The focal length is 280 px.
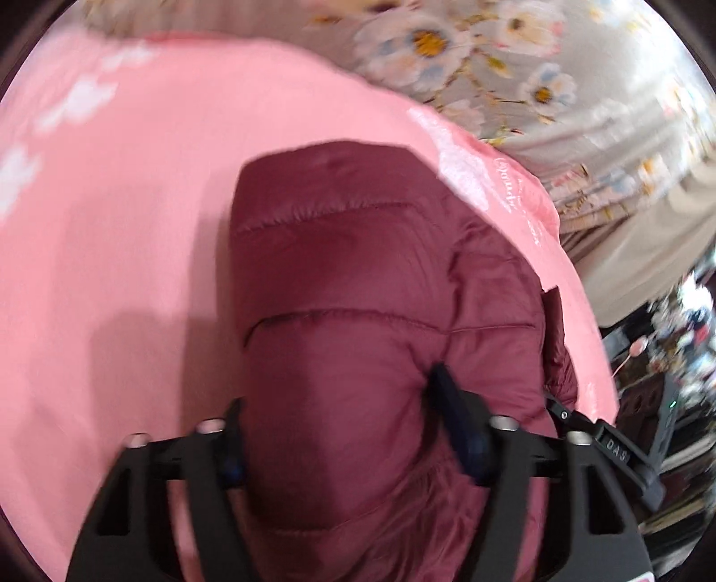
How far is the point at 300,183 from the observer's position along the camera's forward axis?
121 mm

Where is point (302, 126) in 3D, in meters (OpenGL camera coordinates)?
(-0.065, 0.200, -0.270)

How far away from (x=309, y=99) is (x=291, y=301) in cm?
33.6

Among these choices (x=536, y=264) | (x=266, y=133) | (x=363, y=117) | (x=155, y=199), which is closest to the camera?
(x=155, y=199)

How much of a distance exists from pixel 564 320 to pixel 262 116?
572 mm

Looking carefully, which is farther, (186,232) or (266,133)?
(266,133)

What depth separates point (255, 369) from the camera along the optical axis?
89 mm

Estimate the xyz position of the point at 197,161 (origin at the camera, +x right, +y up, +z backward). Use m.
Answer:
(-0.141, 0.120, -0.189)

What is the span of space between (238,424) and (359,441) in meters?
0.041

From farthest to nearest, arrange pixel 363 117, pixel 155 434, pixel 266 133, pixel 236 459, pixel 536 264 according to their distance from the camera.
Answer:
1. pixel 536 264
2. pixel 363 117
3. pixel 266 133
4. pixel 155 434
5. pixel 236 459

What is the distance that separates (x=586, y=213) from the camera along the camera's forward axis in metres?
0.642

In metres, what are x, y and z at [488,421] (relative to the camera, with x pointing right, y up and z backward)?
(0.041, -0.039, -0.076)

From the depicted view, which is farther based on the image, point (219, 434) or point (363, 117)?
point (363, 117)

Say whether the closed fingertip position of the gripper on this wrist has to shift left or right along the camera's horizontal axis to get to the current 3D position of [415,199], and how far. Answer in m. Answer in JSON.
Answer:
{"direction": "right", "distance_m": 0.029}

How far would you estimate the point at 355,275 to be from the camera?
10.1 cm

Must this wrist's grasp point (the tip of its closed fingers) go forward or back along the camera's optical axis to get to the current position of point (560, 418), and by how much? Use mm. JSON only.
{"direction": "forward", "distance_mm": 23}

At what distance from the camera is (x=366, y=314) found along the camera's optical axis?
0.099 meters

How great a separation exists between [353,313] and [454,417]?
50mm

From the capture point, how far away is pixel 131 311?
0.116 meters

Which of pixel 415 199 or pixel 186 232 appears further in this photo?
pixel 186 232

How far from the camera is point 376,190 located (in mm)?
127

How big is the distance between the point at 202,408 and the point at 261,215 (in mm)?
100

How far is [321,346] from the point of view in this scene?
3.51 inches

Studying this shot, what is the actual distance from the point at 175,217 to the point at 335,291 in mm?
146

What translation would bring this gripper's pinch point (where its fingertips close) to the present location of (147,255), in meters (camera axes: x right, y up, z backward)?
(-0.133, 0.063, -0.004)

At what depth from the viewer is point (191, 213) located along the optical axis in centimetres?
16.5

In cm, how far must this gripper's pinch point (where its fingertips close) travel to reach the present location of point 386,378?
3.7
